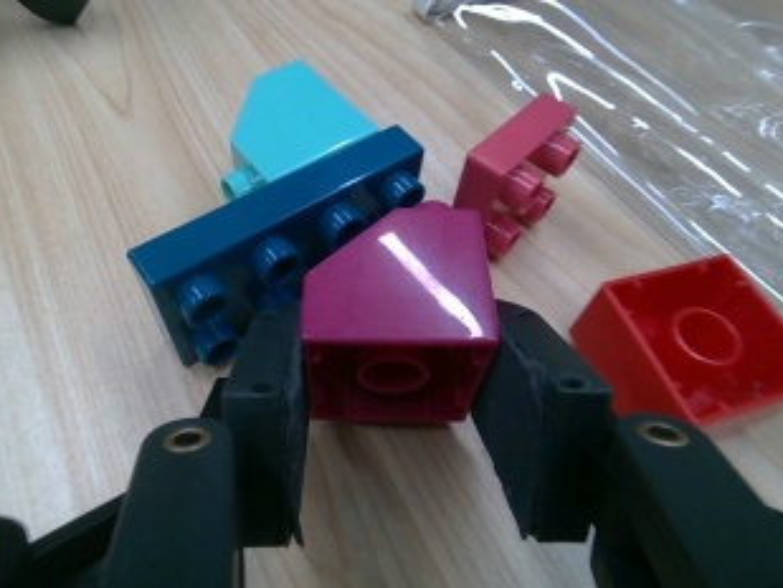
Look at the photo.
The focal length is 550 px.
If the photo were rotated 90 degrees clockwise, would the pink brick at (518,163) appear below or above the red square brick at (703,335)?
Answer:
Above.
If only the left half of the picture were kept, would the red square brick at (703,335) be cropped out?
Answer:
Yes.
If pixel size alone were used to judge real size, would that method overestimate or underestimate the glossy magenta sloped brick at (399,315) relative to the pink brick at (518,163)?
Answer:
Overestimate.
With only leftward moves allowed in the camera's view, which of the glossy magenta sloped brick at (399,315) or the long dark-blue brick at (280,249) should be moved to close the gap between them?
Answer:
The glossy magenta sloped brick.
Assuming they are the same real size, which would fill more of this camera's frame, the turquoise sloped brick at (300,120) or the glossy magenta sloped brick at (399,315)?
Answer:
The glossy magenta sloped brick.
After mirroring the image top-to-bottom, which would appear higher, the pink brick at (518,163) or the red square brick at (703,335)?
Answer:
The red square brick.
